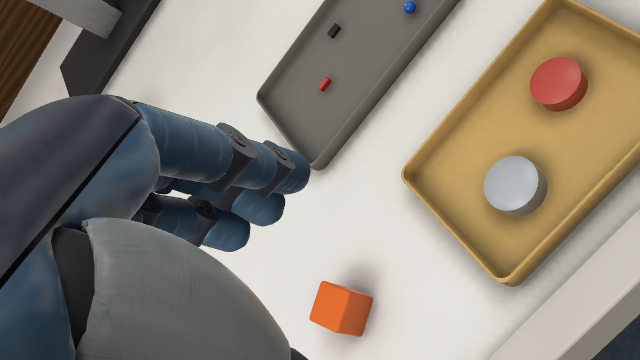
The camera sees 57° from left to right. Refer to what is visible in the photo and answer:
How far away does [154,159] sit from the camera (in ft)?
0.35

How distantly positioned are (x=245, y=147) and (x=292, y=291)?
40.9 cm

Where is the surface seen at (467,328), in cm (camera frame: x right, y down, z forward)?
(10.5, 10.6, 42.2)

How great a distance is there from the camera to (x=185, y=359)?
79 mm

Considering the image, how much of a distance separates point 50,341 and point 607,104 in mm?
408

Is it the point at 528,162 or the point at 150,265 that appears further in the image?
the point at 528,162

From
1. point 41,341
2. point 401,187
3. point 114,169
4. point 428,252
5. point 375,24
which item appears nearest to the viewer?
point 41,341

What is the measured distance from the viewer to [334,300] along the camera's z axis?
1.531 ft

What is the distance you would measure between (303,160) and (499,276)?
26.6 cm

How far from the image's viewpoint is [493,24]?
48.5cm

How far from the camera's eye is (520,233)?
414 mm

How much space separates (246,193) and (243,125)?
0.50m

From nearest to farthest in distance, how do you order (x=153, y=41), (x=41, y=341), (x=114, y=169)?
(x=41, y=341) → (x=114, y=169) → (x=153, y=41)

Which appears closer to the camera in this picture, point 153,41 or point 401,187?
point 401,187

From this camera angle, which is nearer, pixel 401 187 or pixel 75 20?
pixel 401 187

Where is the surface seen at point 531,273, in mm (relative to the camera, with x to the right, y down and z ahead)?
(144, 64, 403)

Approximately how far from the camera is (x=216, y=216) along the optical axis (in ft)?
0.60

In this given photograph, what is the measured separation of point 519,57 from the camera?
454 mm

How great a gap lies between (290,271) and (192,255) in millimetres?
478

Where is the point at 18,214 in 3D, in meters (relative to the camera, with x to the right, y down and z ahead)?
(-0.037, 0.004, 0.073)

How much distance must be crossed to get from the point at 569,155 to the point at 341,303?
0.20 metres

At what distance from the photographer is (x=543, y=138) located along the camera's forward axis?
423 millimetres

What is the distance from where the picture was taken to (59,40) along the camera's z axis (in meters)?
1.17
